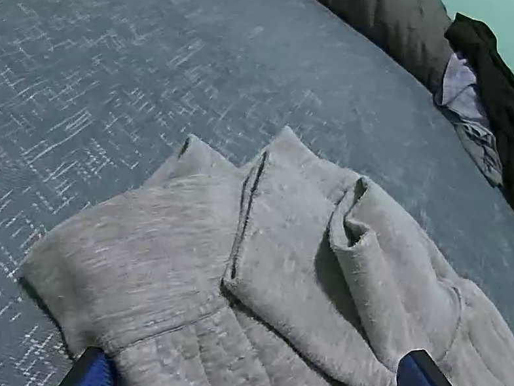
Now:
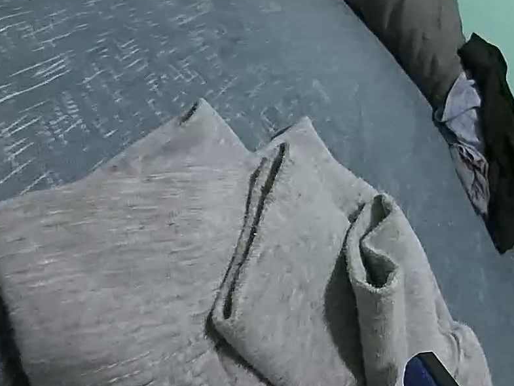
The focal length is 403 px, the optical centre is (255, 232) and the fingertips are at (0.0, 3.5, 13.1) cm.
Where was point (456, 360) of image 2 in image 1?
[458, 308]
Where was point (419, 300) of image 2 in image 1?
[409, 259]
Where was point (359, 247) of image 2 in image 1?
[343, 222]
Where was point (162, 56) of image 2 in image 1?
[166, 96]
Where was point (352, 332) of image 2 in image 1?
[344, 289]
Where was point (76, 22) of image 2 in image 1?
[89, 81]
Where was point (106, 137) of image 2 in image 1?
[131, 168]
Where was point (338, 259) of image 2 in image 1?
[324, 233]
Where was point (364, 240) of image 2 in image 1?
[347, 216]
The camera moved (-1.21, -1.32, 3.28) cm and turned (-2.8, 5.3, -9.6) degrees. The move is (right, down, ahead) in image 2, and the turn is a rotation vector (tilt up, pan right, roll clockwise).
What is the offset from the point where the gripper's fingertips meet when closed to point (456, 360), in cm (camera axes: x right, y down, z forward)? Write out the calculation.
In image 1: (458, 308)
Lens distortion: too large to triangulate
Estimated depth ~ 17.0 cm
Right of the camera ~ 9.7 cm
Down from the camera ~ 6.2 cm
From the fingertips = (right, down, depth) - fingertips = (9.7, 6.2, 17.0) - (0.0, 3.5, 13.1) = (9.7, 2.7, 3.9) cm
Would the fingertips close on that exact spot? no
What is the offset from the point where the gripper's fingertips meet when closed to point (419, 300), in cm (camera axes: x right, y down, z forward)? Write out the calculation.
In image 1: (409, 259)
Lens distortion: large, but it mostly cancels out here
Corrected for the turn = (409, 259) rotated by (2.8, -5.3, 9.6) degrees = (363, 260)
Shift in x = 363 - 419 = -56 px
Pixels from centre = 363 - 255 = 108 px
Depth = (focal length * move right - pixels from centre * move ahead) / shift = (403 * (-1.21) - 108 * 3.28) / (-56) = (-487.63 - 354.24) / (-56) = -841.87 / (-56) = 15.0 cm
Right of the camera ~ 6.5 cm
Down from the camera ~ 2.7 cm
From the fingertips = (right, down, depth) - fingertips = (6.5, 2.7, 15.0) - (0.0, 3.5, 13.1) = (6.5, -0.8, 1.9) cm
Would the fingertips close on that exact spot? no
